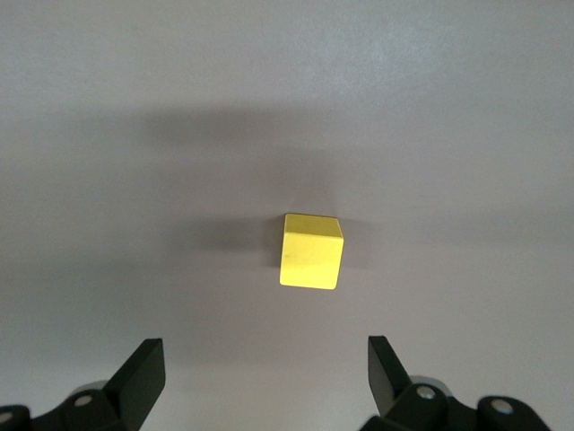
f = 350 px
(1) Identify the one closer to the camera: pixel column 187, row 265 or the cube @ column 311, row 250.
Solution: The cube @ column 311, row 250
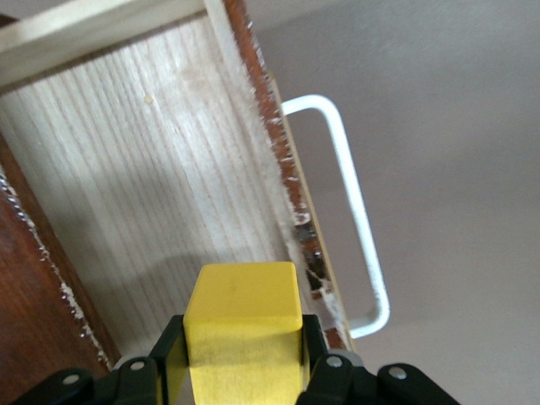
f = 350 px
(2) Identify the one closer to the camera: the small yellow cube @ column 244, row 333 or pixel column 425, row 202.
Solution: The small yellow cube @ column 244, row 333
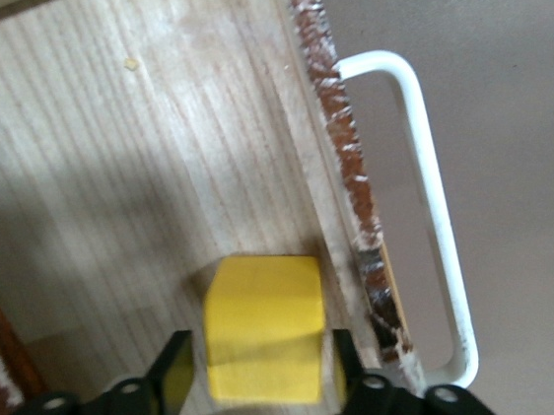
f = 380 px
(3) Identify the one closer to the camera: pixel column 325, row 29 or the yellow block @ column 265, row 326.
Solution: Pixel column 325, row 29
